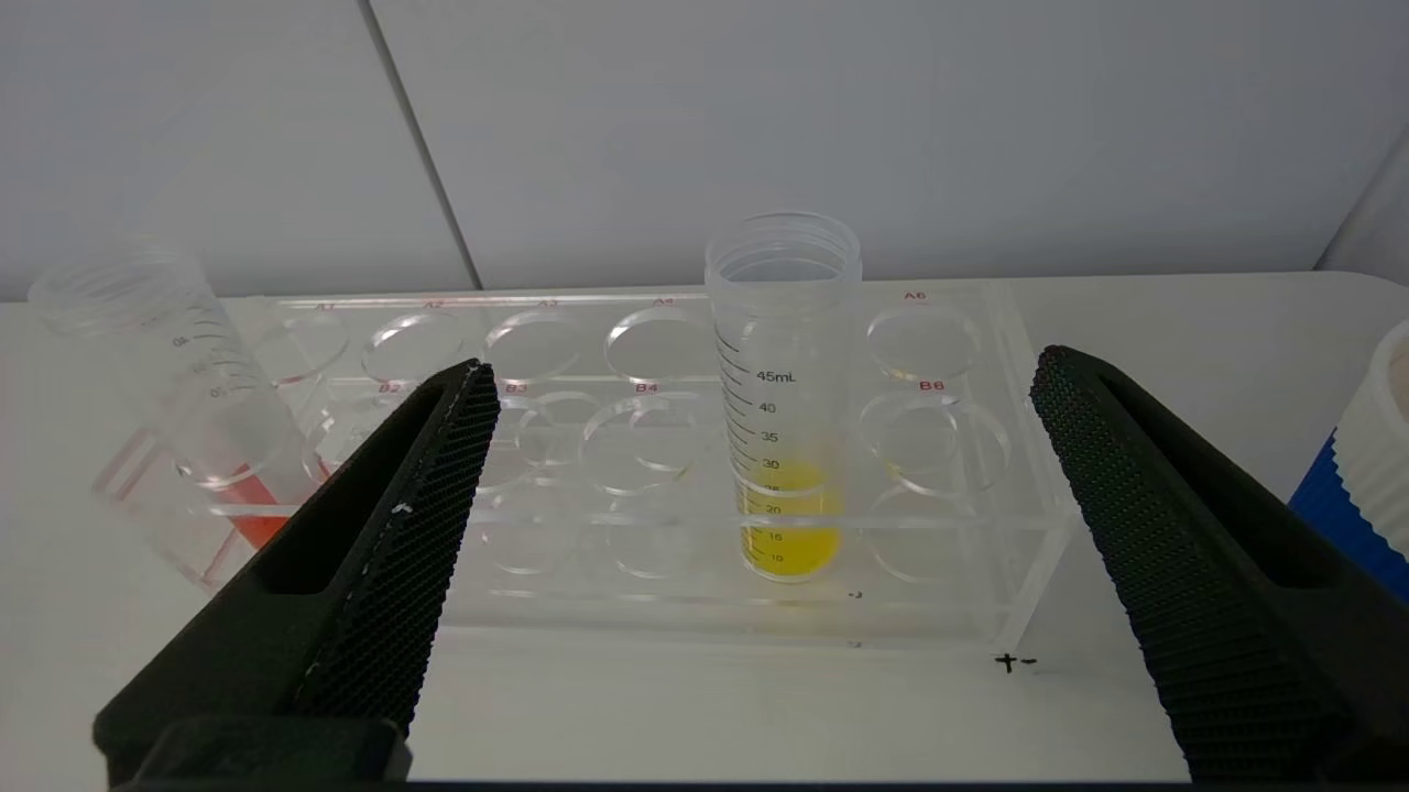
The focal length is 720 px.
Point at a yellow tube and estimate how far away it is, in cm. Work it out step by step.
Position in the image: (785, 397)
Endpoints: (723, 396), (847, 396)
Size in the image = 847 − 723 = 124 px
Actual size ≈ 2.6 cm
Distance from the camera = focal length × actual size ÷ size in the image = 720 × 2.6 ÷ 124 = 15.1 cm
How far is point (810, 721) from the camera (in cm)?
19.5
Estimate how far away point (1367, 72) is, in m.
0.27
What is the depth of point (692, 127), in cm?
29.6
